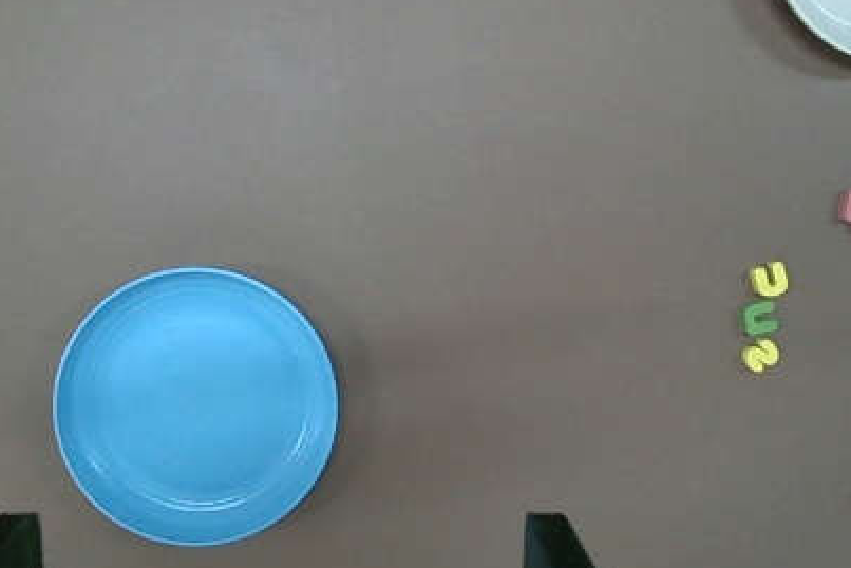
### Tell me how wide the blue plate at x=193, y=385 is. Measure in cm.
19.8 cm.

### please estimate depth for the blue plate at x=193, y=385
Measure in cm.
59.0 cm.

